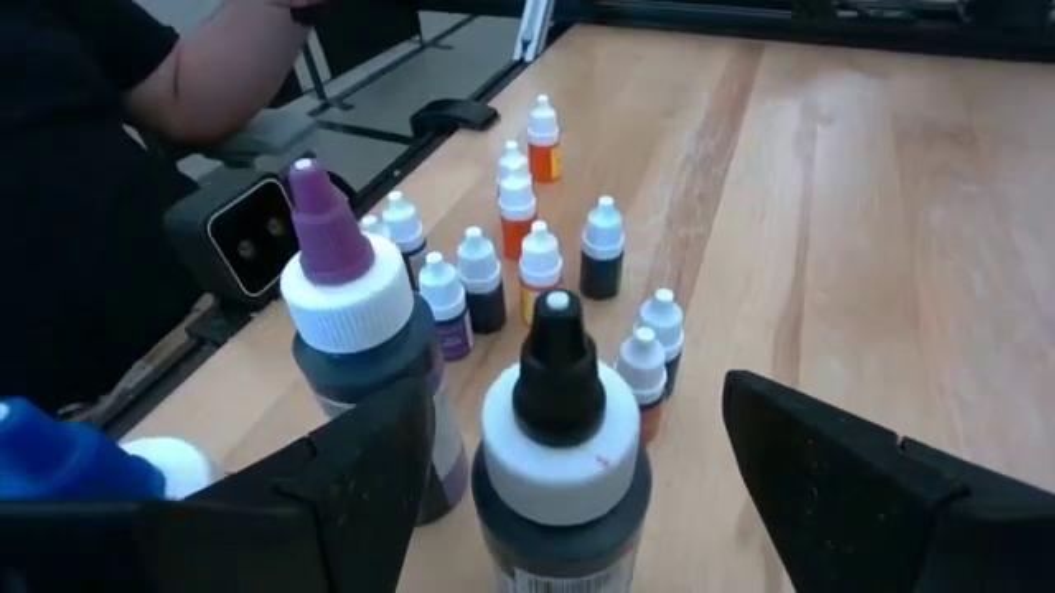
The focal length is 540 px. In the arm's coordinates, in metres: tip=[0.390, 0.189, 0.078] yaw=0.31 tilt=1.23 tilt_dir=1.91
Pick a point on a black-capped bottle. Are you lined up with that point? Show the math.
Black-capped bottle: at (557, 445)
Where the gripper would land if lowered straight down: (582, 562)
Offset right in the picture ≈ -0.005 m
Offset up in the picture ≈ -0.018 m, ignoring height (the point only appears above the landing spot because of the viewpoint)
Picture right, in the arm's axes = (cos(yaw), sin(yaw)) = (cos(0.31), sin(0.31)) = (0.952, 0.305)
Picture up, in the arm's axes = (-sin(yaw), cos(yaw)) = (-0.305, 0.952)
Move = offset right × picture right + offset up × picture up = -0.005 × (0.952, 0.305) + (-0.018) × (-0.305, 0.952) = (0.001, -0.019) m
New position = tip + move = (0.390, 0.189) + (0.001, -0.019) = (0.391, 0.170) m
Length of the move = √(0.001² + (-0.019)²) = 0.019 m
Lined up (within 0.02 m)? 0.019 < 0.02, so yes
